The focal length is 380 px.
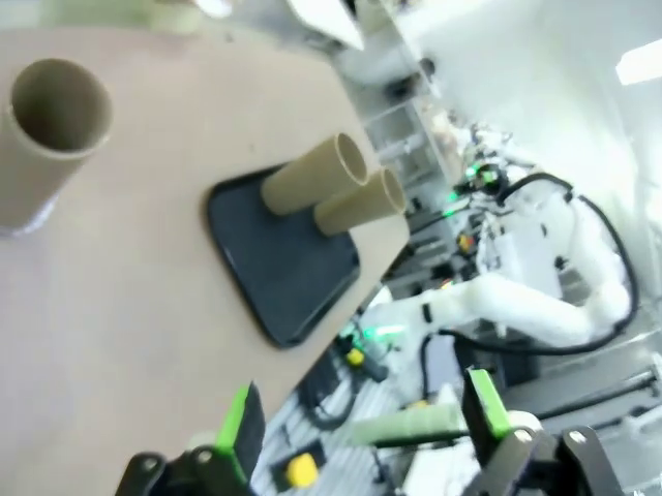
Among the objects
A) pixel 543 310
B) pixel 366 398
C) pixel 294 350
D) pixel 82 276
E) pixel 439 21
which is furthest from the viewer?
pixel 439 21

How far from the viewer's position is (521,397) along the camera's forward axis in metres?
3.356

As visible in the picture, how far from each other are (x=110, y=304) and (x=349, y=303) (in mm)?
471

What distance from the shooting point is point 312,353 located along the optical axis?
58.7 cm

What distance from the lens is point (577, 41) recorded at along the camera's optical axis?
3041 mm

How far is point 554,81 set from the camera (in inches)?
150.55

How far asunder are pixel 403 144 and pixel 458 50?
290.2 centimetres

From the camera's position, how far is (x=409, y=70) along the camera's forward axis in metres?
4.406

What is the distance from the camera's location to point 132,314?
0.358 metres

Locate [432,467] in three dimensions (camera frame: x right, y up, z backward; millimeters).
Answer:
(309, -638, -982)

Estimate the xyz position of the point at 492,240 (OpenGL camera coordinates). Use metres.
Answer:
(1.232, 0.106, -2.685)

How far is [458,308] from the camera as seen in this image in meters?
0.954

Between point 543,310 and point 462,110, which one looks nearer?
point 543,310

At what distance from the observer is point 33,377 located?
0.246 metres

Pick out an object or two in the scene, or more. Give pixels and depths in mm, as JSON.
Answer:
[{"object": "tray cups", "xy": [311, 174], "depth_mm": 540}, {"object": "lone cup", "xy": [57, 115], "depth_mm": 239}]

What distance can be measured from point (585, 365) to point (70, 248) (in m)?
4.314

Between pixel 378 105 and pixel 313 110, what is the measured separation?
3862mm

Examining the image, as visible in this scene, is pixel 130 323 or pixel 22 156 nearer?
pixel 22 156
